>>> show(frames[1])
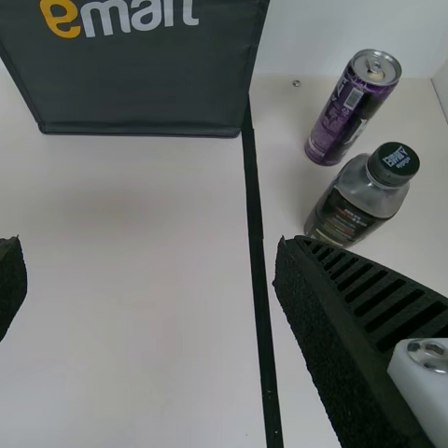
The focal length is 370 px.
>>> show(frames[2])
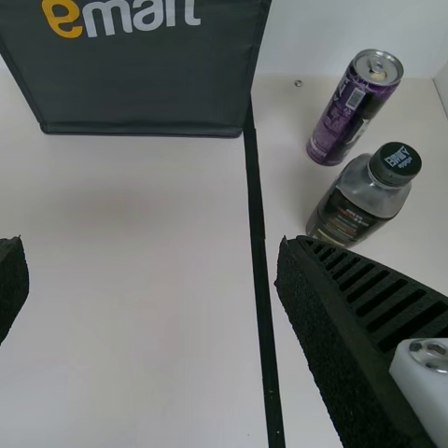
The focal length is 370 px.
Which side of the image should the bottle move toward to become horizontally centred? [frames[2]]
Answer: Left
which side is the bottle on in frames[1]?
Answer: Right
